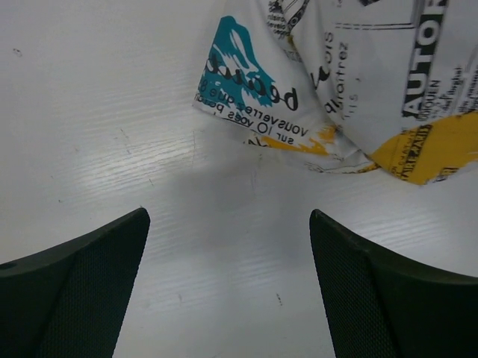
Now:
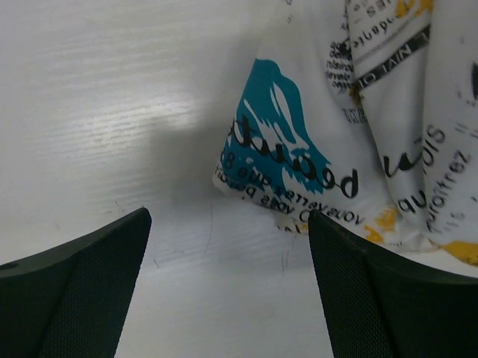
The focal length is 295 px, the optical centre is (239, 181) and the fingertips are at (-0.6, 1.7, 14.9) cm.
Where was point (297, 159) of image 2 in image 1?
[251, 80]
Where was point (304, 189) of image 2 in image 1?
[258, 104]
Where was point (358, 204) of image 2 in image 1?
[301, 119]
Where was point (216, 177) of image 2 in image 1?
[196, 99]
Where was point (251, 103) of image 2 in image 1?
[218, 45]
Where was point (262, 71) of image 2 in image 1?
[224, 24]
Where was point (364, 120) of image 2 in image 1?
[299, 58]
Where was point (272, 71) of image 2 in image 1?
[231, 22]
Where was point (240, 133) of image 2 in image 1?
[210, 65]
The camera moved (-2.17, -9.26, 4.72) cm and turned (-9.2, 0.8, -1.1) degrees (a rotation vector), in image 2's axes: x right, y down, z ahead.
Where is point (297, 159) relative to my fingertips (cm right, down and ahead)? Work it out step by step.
In image 1: (251, 80)
Lens distortion: small
With the camera's turn undone = (251, 80) rotated by (9.2, -0.8, 1.1) degrees = (250, 24)
Disparity in y = 24 - 159 = -135 px
Pixels from centre = 24 - 181 = -157 px
Depth = (focal length * move down - pixels from centre * move ahead) / disparity = (295 * (-9.26) - (-157) * 4.72) / (-135) = (-2731.7 - (-741.04)) / (-135) = -1990.66 / (-135) = 14.7 cm
Right of the camera = (x - centre x) * depth / focal length = (297 - 239) * 14.7 / 295 = 2.9 cm
Down from the camera = (y - centre y) * depth / focal length = (159 - 181) * 14.7 / 295 = -1.1 cm
From the fingertips = (right, down, depth) - fingertips = (2.9, -1.1, 14.7) - (-0.6, 1.7, 14.9) = (3.5, -2.8, -0.2) cm
If I closed now, would that point be between the fingertips? no
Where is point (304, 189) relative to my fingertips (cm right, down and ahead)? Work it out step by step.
In image 1: (258, 104)
Lens distortion: small
With the camera's turn undone = (258, 104) rotated by (9.2, -0.8, 1.1) degrees = (257, 51)
Disparity in y = 51 - 189 = -138 px
Pixels from centre = 51 - 181 = -130 px
Depth = (focal length * move down - pixels from centre * move ahead) / disparity = (295 * (-9.26) - (-130) * 4.72) / (-138) = (-2731.7 - (-613.6)) / (-138) = -2118.1 / (-138) = 15.3 cm
Right of the camera = (x - centre x) * depth / focal length = (304 - 239) * 15.3 / 295 = 3.4 cm
Down from the camera = (y - centre y) * depth / focal length = (189 - 181) * 15.3 / 295 = 0.4 cm
From the fingertips = (right, down, depth) - fingertips = (3.4, 0.4, 15.3) - (-0.6, 1.7, 14.9) = (4.0, -1.3, 0.4) cm
If I closed now, would that point be between the fingertips? maybe
